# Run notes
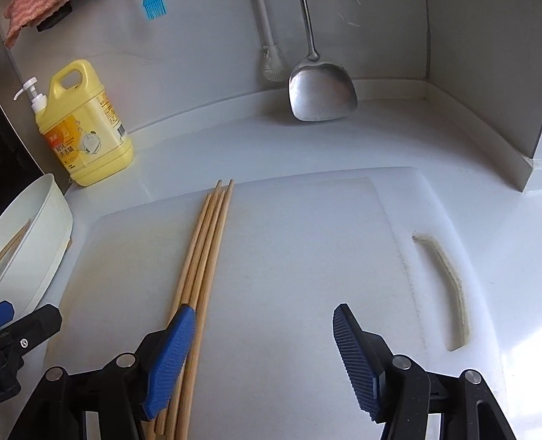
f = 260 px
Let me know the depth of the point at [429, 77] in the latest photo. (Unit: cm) 36.2 cm or so.
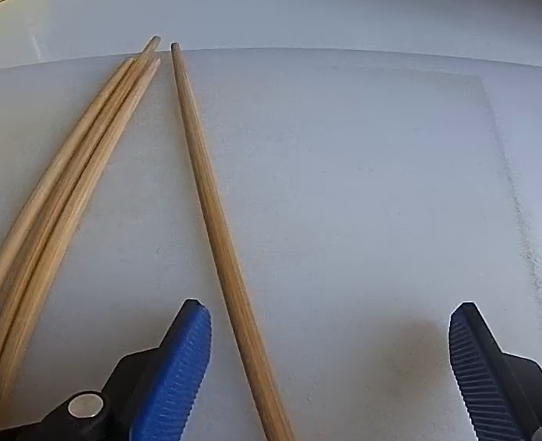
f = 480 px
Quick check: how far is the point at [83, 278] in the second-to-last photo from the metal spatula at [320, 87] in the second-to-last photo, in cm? That's roughly 37.6 cm.
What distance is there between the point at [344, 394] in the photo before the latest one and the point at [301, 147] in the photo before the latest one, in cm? Best guess: 27.1 cm.
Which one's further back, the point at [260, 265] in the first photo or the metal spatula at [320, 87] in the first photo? That would be the metal spatula at [320, 87] in the first photo.
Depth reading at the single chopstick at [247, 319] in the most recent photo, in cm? 13.1 cm.
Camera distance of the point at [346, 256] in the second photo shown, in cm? Approximately 14.1 cm.
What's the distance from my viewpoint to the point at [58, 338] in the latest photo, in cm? I'd say 13.2 cm.
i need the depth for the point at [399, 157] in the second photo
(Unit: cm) Its depth is about 16.4 cm.
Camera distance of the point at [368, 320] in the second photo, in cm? It's about 12.8 cm away.
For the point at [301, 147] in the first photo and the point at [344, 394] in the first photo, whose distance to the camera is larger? The point at [301, 147] in the first photo, by depth.
